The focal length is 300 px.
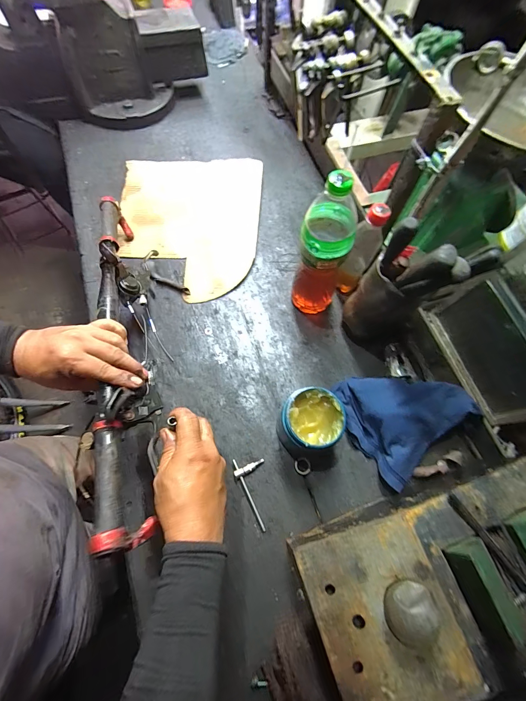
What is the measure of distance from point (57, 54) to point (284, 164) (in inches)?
21.40

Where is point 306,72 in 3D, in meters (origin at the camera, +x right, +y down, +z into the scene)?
(0.064, -0.404, 0.441)

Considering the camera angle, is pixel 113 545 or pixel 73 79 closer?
pixel 113 545

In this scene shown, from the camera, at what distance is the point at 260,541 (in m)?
0.456

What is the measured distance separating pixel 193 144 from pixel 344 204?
21.27 inches

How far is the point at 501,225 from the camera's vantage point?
651 millimetres

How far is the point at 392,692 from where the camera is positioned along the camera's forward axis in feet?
1.081

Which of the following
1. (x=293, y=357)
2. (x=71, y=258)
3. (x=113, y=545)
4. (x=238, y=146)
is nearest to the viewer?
(x=113, y=545)

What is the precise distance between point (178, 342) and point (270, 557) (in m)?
0.386

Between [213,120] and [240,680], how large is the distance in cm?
111.9

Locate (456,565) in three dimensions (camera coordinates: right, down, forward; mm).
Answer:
(220, 244, 344)

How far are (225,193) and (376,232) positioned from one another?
377 mm

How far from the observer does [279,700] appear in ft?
1.258

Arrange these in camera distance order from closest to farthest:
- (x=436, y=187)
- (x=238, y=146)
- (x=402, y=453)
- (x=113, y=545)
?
(x=113, y=545) → (x=436, y=187) → (x=402, y=453) → (x=238, y=146)

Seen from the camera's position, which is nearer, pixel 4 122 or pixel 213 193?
pixel 213 193

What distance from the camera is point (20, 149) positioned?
1039 millimetres

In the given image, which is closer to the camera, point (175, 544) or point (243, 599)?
point (175, 544)

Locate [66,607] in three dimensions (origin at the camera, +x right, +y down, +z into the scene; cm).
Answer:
(-26.6, 34.7, 41.0)

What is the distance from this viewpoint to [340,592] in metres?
0.366

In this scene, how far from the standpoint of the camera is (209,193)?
697 mm

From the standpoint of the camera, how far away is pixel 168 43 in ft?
2.336

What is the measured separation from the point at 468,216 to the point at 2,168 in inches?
58.66

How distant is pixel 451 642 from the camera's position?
0.328 metres
